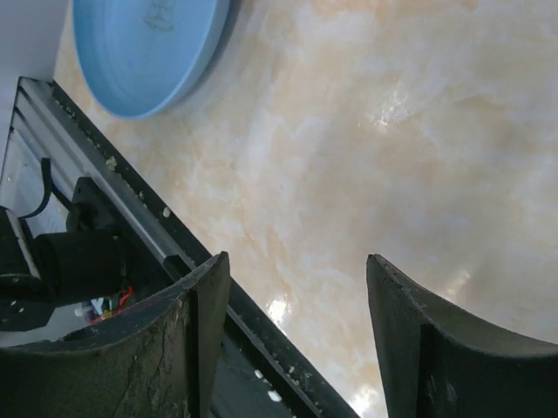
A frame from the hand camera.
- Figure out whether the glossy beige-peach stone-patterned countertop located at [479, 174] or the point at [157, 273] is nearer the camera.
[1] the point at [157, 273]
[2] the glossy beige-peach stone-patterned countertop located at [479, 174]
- 2
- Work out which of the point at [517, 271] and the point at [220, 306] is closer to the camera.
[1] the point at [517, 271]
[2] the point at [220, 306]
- 2
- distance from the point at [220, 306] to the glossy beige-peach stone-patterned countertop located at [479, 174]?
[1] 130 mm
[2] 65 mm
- 1
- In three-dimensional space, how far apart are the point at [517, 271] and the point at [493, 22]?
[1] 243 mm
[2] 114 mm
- 2
